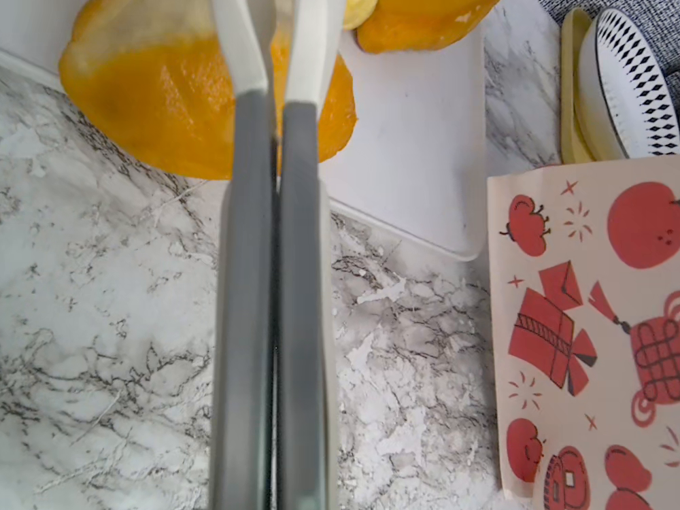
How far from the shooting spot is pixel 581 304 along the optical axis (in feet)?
0.915

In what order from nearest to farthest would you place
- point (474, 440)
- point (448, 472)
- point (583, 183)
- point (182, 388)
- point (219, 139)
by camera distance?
point (219, 139), point (182, 388), point (583, 183), point (448, 472), point (474, 440)

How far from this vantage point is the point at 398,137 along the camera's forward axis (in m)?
0.342

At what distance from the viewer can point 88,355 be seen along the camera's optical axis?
0.178m

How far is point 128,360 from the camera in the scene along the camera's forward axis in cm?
18.8

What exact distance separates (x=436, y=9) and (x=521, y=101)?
19.4 centimetres

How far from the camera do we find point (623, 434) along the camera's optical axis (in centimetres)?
25.8

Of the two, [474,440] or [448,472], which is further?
[474,440]

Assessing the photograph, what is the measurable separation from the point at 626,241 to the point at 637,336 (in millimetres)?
45

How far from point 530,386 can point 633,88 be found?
45.7 cm

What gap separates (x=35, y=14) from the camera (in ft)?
0.618

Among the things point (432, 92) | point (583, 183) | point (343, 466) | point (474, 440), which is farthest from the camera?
point (432, 92)

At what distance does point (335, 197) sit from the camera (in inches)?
11.38

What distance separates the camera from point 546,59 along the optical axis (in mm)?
534

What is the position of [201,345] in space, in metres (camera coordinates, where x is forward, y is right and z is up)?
(0.212, -0.068, -0.042)

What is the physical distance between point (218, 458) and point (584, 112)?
54.9 centimetres

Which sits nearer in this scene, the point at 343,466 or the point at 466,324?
the point at 343,466

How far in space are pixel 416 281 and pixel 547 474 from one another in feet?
0.445

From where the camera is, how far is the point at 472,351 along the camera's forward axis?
35.0 centimetres

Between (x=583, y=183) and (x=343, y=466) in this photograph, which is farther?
(x=583, y=183)

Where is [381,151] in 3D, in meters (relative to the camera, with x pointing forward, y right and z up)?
(0.327, 0.026, 0.066)

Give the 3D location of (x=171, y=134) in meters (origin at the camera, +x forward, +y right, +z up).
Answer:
(0.168, -0.065, 0.043)

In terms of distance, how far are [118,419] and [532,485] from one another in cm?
26.9
